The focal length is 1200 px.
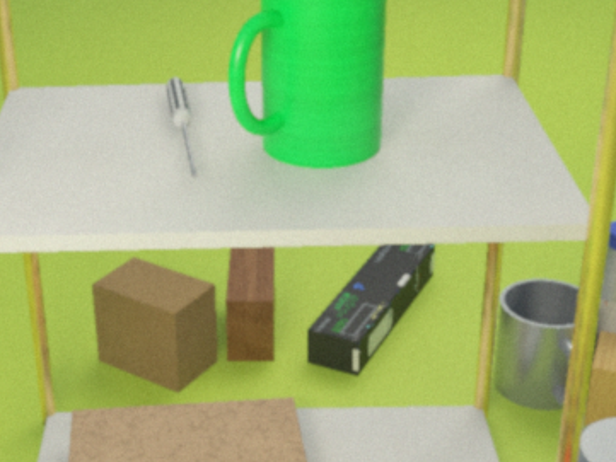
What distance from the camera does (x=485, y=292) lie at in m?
0.910

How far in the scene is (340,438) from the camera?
3.024 feet

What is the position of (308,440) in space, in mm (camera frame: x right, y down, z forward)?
(0, 160, 919)

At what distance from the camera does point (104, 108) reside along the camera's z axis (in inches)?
30.75

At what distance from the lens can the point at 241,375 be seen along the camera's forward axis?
1010 mm

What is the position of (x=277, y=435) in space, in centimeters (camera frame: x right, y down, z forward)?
(-2.3, 14.9, 87.1)

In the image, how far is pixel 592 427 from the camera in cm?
77.6

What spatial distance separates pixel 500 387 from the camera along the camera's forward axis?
3.251 ft

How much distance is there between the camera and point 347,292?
3.492 ft

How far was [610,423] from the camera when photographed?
0.779 m

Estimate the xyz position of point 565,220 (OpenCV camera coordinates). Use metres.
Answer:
(0.134, -0.005, 0.642)

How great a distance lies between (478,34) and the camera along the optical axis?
1.791 metres
